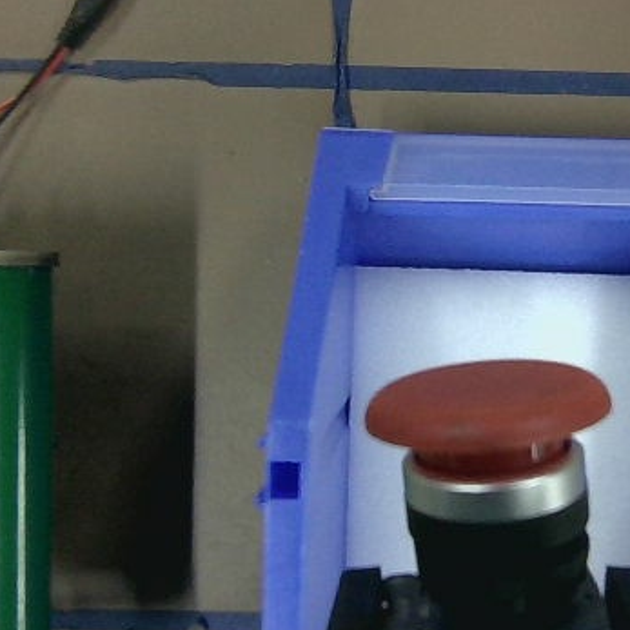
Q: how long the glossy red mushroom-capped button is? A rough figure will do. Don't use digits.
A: Thirty-nine millimetres
